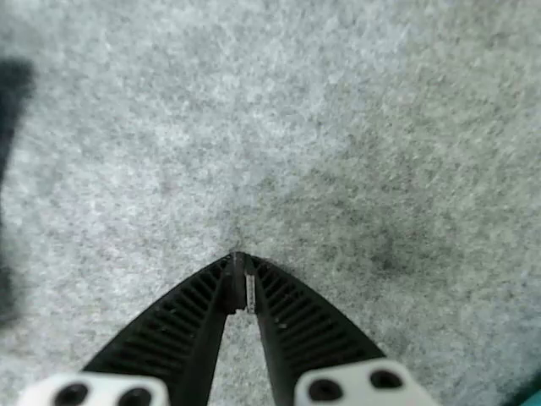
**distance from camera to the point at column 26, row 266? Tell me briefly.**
13.2 centimeters or so.

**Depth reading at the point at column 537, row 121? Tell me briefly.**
It's about 11.7 centimeters away.

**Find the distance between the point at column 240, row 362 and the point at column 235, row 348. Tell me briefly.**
That's roughly 0.7 centimeters.

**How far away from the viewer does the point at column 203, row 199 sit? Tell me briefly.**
It's roughly 12.3 centimeters from the lens.

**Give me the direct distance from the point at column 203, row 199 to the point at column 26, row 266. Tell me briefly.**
Just about 6.6 centimeters.

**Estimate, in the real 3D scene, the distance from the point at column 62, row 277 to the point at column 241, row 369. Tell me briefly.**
About 7.1 centimeters apart.

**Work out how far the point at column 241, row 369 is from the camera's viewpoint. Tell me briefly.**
Looks like 14.2 centimeters.

